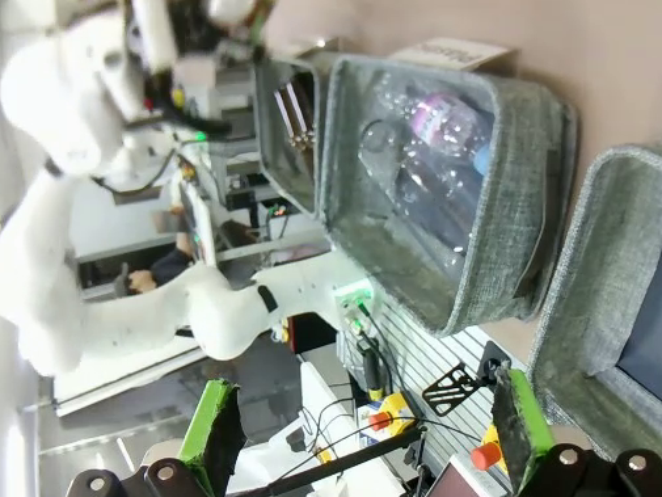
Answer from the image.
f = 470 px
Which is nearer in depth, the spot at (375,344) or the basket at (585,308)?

the basket at (585,308)

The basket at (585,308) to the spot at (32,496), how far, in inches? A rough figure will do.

approx. 132in

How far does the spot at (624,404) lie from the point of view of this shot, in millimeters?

approx. 340mm

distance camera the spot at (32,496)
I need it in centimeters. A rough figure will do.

approx. 240cm

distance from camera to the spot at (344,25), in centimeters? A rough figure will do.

approx. 66cm

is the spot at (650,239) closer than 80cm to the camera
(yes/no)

yes

